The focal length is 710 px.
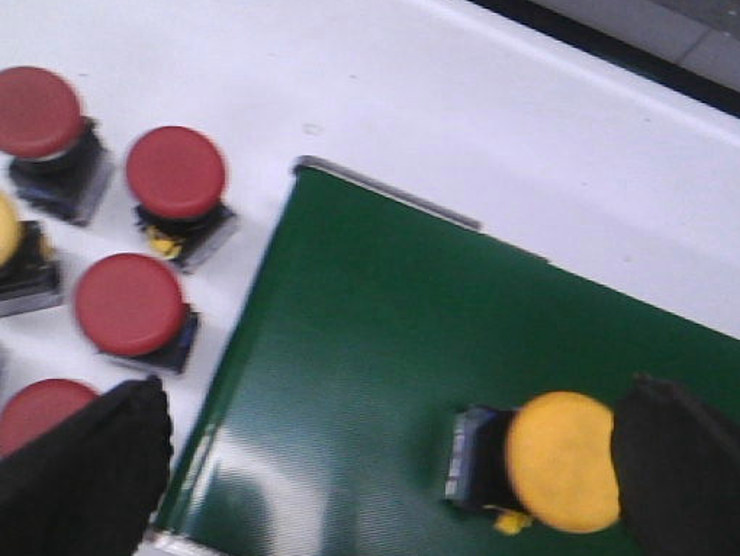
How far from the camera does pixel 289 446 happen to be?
25.9cm

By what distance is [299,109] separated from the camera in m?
0.370

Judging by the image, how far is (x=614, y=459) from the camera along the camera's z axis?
0.115 metres

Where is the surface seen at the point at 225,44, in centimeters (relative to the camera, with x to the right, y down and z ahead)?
(-7.5, -12.2, 37.4)

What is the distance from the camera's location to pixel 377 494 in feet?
0.852

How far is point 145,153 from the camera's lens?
0.905 feet

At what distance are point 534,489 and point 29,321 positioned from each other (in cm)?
23.4

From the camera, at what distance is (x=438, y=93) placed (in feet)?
1.272

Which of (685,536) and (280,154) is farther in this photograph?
(280,154)

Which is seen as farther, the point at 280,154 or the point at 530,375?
the point at 280,154

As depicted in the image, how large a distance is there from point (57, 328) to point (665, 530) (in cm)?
29.0

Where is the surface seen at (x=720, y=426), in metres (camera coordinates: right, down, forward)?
(0.044, 0.018, 0.088)

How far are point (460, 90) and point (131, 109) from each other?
173mm

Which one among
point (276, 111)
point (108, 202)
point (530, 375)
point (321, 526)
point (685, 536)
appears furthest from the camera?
point (276, 111)

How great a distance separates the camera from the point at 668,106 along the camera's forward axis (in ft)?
1.355

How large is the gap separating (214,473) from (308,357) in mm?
52

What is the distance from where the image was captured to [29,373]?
318mm

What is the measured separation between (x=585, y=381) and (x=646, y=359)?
2.9cm

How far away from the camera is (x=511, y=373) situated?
28.1 centimetres

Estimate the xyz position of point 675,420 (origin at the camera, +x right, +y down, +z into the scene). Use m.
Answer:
(0.041, 0.019, 0.095)

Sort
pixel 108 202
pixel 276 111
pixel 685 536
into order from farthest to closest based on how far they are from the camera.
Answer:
pixel 276 111 > pixel 108 202 > pixel 685 536

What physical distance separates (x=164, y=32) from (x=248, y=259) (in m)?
0.130

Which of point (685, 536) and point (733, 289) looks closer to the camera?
point (685, 536)
